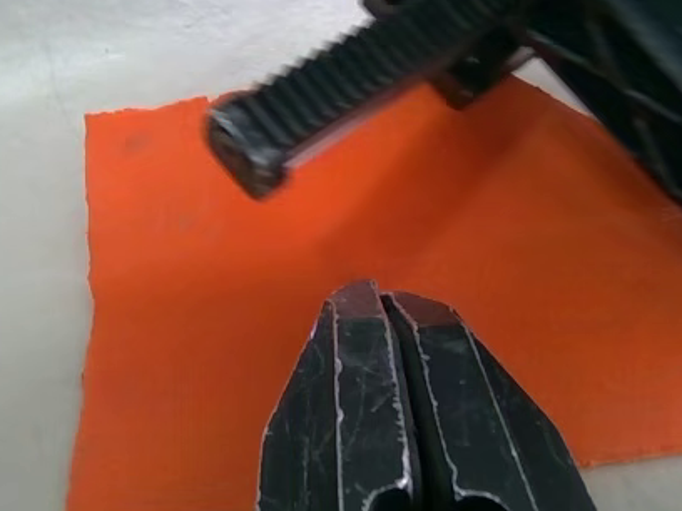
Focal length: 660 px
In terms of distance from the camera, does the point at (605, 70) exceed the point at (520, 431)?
Yes.
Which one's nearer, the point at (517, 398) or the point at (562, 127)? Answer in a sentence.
From the camera's viewpoint, the closer of the point at (517, 398) and the point at (562, 127) is the point at (517, 398).
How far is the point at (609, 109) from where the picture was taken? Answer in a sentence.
In this image, the depth of the point at (609, 109) is roughly 10.0 cm.
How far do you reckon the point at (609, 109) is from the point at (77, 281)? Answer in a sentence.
The actual distance between the point at (609, 109) and the point at (77, 281) is close to 10.0 cm.
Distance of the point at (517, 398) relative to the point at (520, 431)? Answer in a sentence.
The point at (520, 431) and the point at (517, 398) sit about 0.4 cm from each other.
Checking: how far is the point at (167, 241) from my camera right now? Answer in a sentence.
The distance between the camera and the point at (167, 241) comes out to 12.2 cm.
